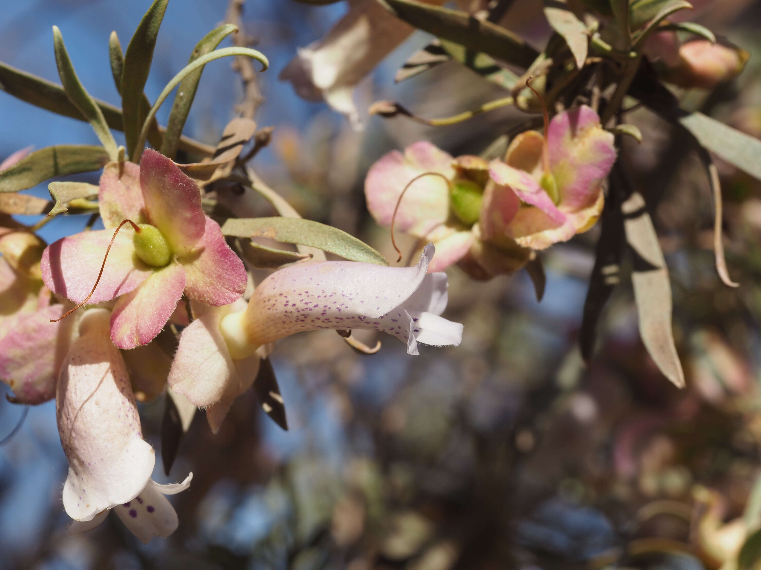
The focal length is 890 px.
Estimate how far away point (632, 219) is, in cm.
10.9
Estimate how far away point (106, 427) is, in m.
0.089
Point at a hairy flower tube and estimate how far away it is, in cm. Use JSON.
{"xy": [307, 308], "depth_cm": 8.8}
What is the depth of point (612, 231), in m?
0.110
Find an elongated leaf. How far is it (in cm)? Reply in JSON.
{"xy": [651, 288], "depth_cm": 10.4}
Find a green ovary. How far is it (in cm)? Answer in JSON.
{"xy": [466, 200], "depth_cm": 10.3}
